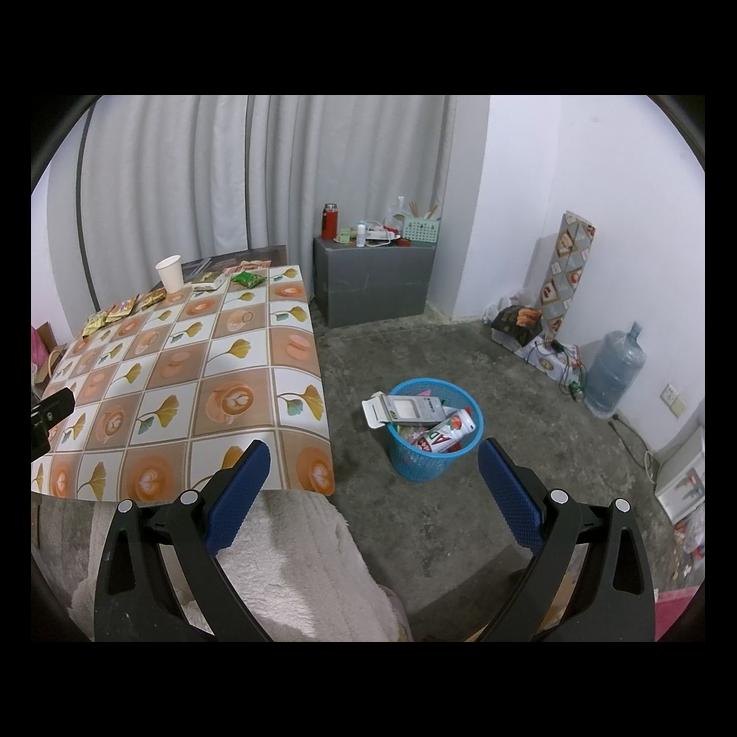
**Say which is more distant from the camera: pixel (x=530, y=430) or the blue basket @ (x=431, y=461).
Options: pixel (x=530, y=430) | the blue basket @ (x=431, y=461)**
pixel (x=530, y=430)

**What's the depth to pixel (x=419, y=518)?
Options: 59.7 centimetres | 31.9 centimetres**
59.7 centimetres

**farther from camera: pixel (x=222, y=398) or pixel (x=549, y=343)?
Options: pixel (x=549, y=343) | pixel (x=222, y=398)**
pixel (x=549, y=343)

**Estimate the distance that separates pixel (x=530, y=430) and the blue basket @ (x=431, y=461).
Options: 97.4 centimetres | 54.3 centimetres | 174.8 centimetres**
54.3 centimetres

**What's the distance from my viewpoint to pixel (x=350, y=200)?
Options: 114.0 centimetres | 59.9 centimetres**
114.0 centimetres

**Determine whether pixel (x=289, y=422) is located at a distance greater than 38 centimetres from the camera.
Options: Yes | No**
No

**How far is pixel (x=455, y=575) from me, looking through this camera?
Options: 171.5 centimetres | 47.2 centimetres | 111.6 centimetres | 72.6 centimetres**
47.2 centimetres

